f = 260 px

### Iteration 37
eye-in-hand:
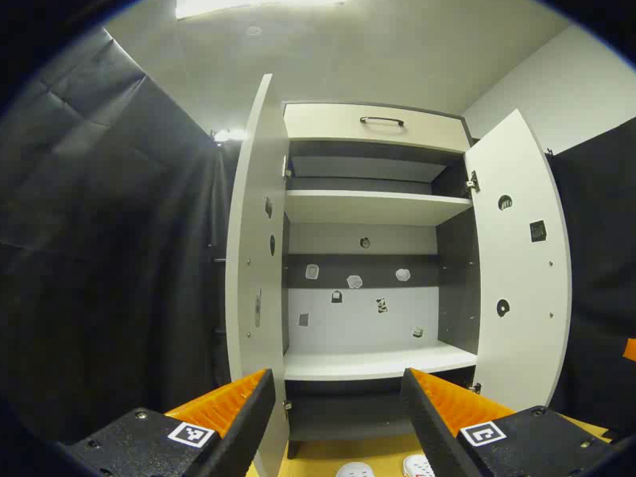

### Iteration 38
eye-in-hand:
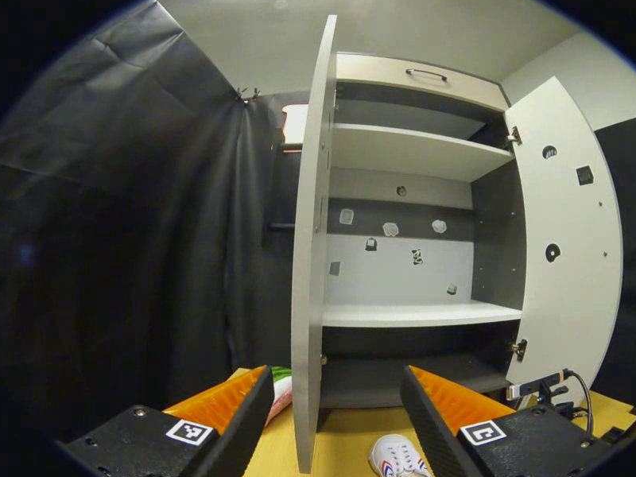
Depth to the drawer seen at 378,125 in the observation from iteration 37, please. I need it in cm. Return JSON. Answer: {"estimate_cm": 60.6}
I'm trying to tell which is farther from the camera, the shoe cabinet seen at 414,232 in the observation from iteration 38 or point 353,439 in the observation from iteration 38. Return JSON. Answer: {"estimate": "shoe cabinet seen at 414,232 in the observation from iteration 38"}
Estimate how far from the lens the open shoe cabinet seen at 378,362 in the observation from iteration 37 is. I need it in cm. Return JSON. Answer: {"estimate_cm": 51.8}
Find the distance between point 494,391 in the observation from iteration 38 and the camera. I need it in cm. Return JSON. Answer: {"estimate_cm": 36.4}
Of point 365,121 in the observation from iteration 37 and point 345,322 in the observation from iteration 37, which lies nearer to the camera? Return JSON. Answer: {"estimate": "point 365,121 in the observation from iteration 37"}
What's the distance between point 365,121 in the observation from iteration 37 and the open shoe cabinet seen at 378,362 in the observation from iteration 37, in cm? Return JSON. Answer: {"estimate_cm": 69.9}
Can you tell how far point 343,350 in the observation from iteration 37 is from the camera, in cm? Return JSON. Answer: {"estimate_cm": 64.5}
